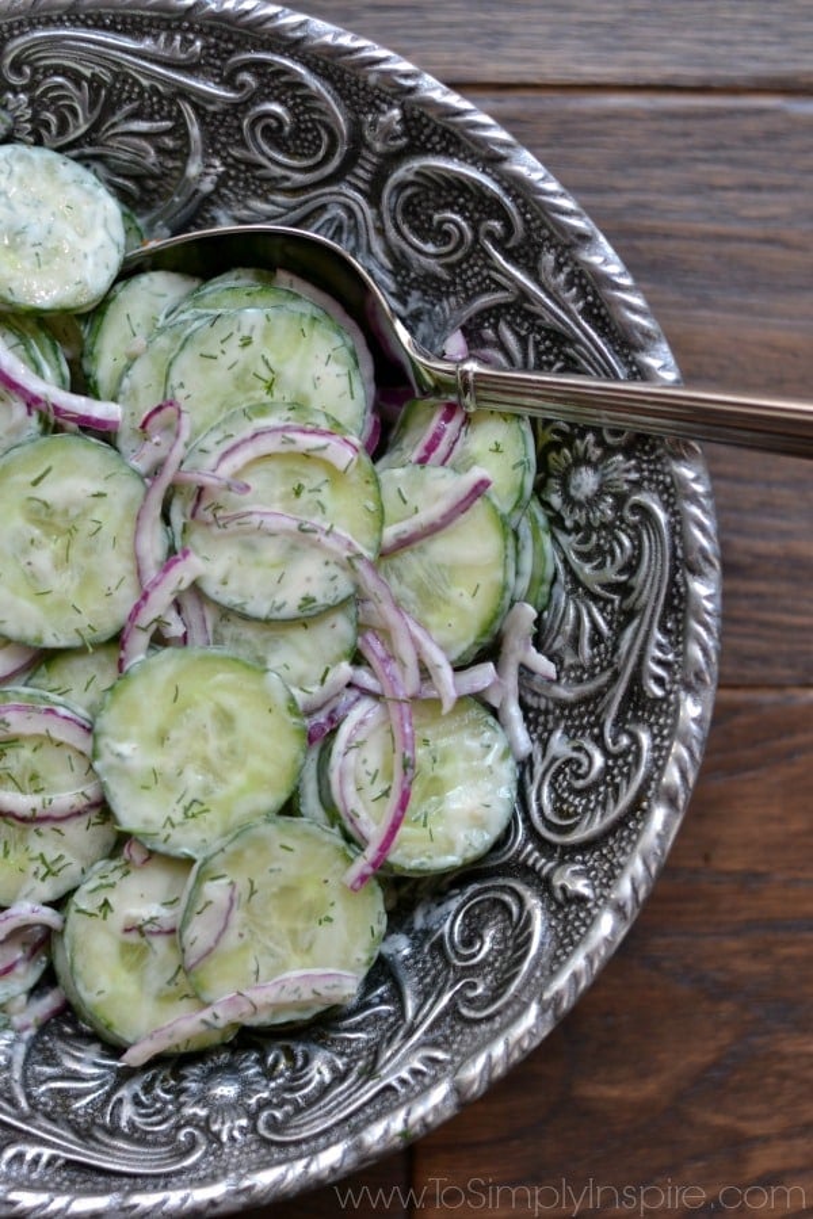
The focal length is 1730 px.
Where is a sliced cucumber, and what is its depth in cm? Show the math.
Position in the image: (292, 493)
Opposite edges: (254, 615), (310, 409)
Apparent span = √((310 − 254)² + (615 − 409)²) = 213 px
True span ≈ 4.7 cm
Depth = focal length × true span / apparent span = 1730 × 4.7 / 213 = 38.2 cm
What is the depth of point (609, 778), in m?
0.38
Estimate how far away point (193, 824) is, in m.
0.38
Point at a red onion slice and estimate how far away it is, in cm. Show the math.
Position in the image: (399, 761)
Opposite edges: (358, 889), (380, 639)
Apparent span = √((380 − 358)² + (889 − 639)²) = 251 px
True span ≈ 5.5 cm
Depth = focal length × true span / apparent span = 1730 × 5.5 / 251 = 37.9 cm
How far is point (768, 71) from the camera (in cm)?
43.3
